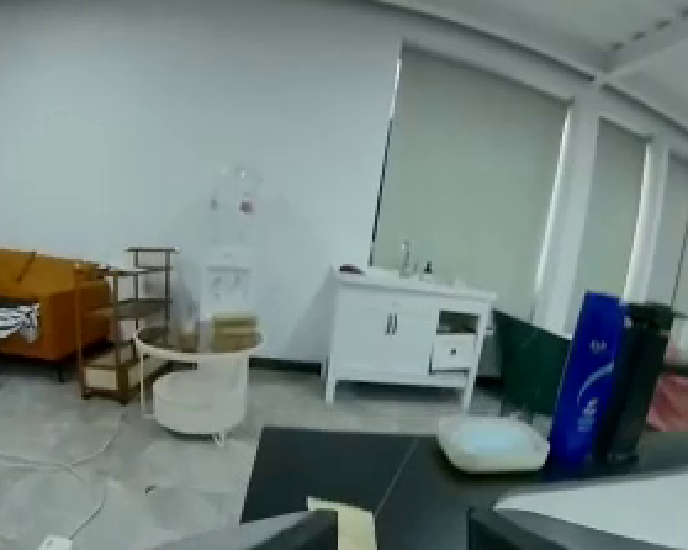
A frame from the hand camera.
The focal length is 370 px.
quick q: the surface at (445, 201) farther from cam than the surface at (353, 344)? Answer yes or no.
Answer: yes
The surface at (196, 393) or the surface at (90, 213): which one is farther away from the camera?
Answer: surface at (90, 213)
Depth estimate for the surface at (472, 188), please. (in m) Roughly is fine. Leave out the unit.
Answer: 2.8
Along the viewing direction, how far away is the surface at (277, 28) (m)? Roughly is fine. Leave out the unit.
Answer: 2.5
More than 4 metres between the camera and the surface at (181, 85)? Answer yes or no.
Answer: no
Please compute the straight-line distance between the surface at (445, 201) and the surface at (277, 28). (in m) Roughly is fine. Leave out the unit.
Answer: 1.8
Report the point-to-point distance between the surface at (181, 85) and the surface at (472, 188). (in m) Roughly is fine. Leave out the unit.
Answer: 2.3
